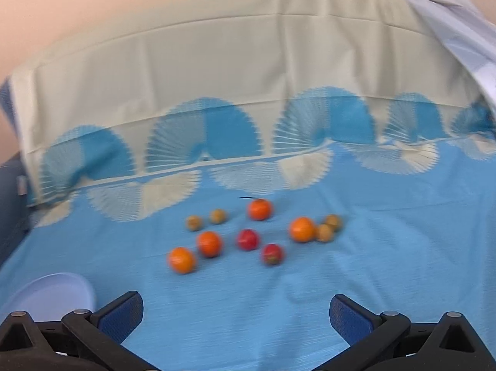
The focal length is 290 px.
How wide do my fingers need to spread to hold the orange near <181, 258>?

4.1 centimetres

